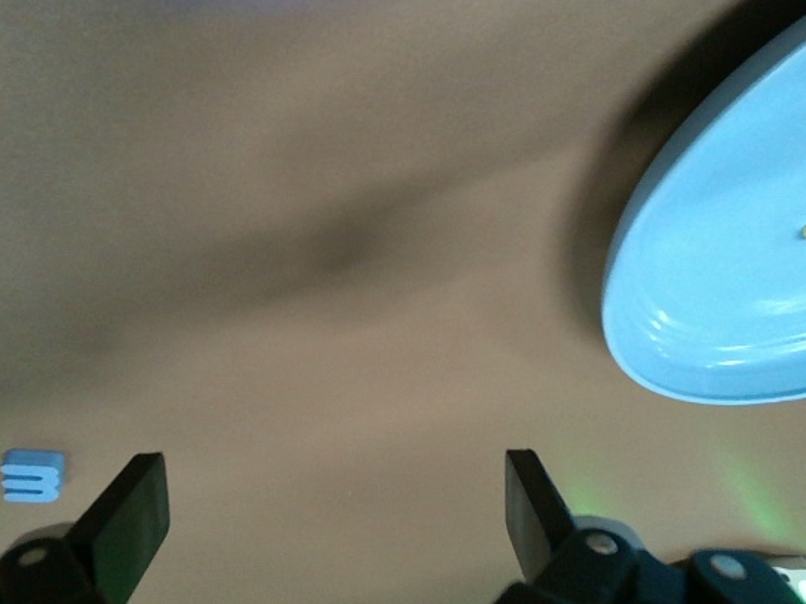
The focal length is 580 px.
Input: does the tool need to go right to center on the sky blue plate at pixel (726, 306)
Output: Yes.
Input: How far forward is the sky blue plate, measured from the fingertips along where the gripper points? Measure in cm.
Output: 7.2 cm.
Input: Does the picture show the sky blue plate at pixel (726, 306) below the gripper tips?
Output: No.
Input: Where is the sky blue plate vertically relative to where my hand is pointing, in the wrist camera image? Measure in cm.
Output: 2.8 cm up.
